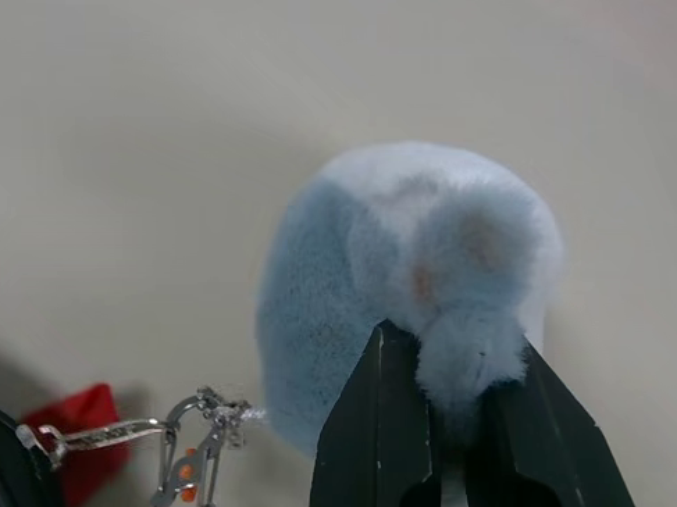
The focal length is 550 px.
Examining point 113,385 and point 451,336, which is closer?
point 451,336

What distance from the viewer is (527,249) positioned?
2.79 inches

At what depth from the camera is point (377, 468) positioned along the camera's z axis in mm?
60

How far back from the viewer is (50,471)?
12.5 centimetres

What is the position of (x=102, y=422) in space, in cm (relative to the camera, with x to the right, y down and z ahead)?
(-5.7, 4.1, 13.3)

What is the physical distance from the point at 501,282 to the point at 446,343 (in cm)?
1.1

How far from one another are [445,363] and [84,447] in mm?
102

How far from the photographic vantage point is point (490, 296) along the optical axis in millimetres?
71

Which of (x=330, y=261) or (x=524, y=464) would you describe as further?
(x=330, y=261)

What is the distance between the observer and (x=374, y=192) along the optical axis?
95 millimetres

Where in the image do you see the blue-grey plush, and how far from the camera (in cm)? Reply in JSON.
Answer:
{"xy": [405, 286], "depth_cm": 7.8}

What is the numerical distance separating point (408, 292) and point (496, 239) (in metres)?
0.014

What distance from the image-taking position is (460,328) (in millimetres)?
69

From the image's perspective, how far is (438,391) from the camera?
2.65 inches

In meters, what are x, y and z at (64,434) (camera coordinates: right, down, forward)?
(-0.065, 0.043, 0.132)

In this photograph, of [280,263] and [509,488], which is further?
[280,263]

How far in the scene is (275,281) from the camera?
0.373 feet

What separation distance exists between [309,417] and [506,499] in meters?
0.051
